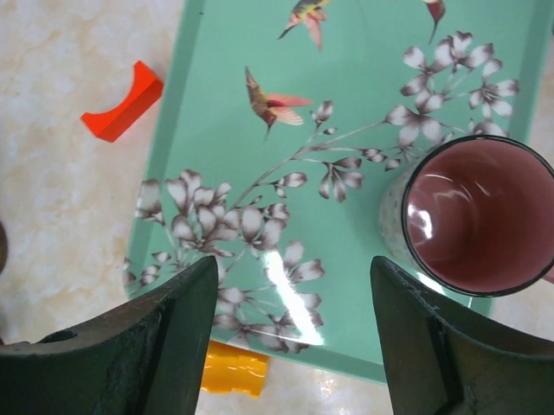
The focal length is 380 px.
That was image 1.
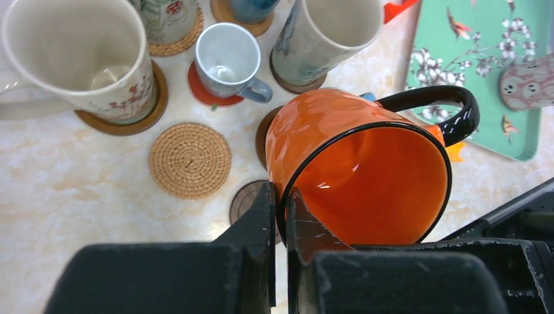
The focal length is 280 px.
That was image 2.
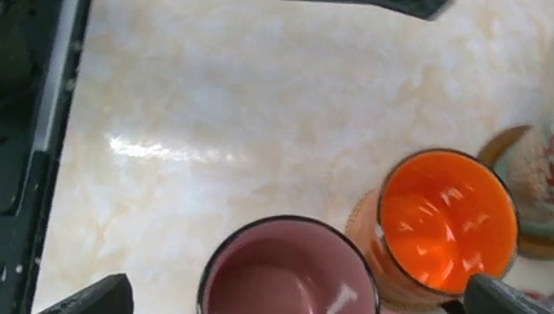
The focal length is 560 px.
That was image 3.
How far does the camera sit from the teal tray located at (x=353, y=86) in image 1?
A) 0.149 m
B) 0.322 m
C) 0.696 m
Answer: B)
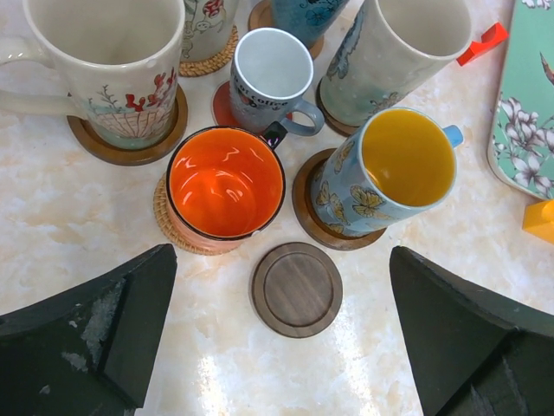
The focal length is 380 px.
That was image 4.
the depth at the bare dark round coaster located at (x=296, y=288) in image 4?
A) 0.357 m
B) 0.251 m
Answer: A)
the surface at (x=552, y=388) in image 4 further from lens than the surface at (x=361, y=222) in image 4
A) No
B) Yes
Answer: A)
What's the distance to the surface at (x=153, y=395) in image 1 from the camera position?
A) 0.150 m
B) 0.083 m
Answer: B)
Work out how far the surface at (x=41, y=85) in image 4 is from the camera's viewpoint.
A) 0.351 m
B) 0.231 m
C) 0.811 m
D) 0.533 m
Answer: A)
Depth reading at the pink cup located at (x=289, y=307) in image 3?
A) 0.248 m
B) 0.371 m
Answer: B)
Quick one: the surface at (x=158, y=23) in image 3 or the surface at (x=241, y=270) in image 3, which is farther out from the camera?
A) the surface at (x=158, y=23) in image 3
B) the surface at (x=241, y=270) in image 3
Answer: A)
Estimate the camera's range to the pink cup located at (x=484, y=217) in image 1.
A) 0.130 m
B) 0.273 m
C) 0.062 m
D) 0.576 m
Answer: B)
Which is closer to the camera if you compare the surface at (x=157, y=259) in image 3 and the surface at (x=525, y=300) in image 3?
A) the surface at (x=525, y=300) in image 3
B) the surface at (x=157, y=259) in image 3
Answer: A)
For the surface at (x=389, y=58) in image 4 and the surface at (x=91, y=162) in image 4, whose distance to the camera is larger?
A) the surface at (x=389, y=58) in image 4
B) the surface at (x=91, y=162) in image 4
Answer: B)
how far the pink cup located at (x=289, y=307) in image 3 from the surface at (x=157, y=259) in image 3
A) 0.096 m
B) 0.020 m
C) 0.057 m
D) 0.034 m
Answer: A)
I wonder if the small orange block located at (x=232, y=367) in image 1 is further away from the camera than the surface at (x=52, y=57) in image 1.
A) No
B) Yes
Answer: A)
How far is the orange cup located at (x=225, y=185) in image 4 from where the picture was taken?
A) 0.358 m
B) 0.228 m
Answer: A)
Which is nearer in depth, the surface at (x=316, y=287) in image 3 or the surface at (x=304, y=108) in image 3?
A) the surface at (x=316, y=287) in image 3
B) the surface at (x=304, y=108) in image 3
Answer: A)
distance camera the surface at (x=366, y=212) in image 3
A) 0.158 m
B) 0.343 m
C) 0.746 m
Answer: B)
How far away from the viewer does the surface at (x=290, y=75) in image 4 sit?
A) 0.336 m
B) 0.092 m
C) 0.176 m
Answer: A)
